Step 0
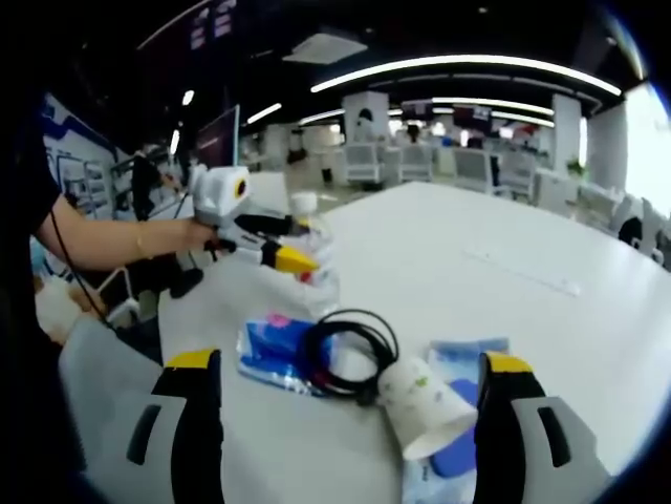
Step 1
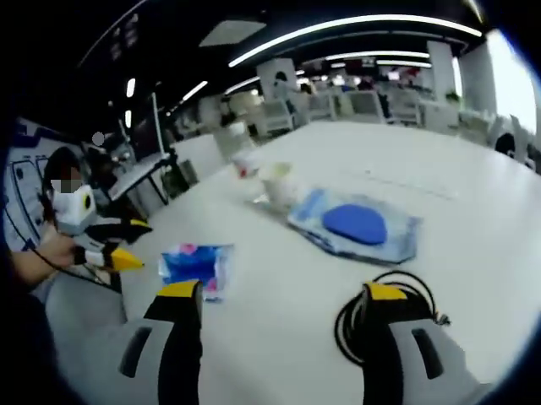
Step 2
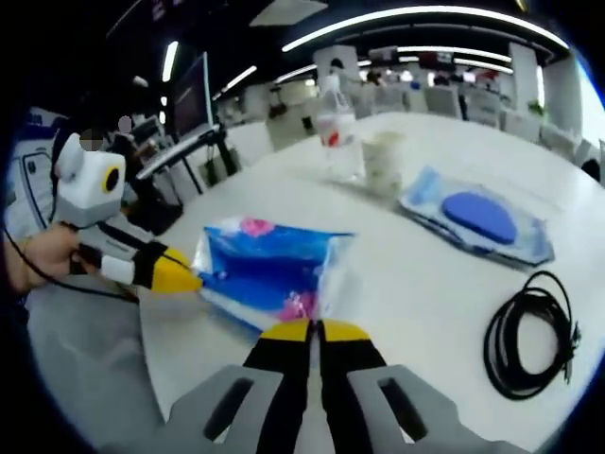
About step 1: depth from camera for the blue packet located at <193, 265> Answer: 10.2 inches
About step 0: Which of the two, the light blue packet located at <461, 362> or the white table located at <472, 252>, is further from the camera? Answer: the white table
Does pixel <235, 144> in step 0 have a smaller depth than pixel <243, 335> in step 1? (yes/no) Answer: no
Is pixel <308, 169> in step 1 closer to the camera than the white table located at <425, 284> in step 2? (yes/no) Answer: no
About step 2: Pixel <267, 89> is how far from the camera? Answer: 168.4 inches
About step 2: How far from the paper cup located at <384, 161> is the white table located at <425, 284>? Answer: 6.1 inches
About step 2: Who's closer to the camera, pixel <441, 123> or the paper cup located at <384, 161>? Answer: the paper cup located at <384, 161>
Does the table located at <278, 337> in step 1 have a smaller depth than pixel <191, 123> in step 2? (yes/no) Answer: yes
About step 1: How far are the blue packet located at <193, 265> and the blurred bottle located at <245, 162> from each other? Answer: 8.5 inches
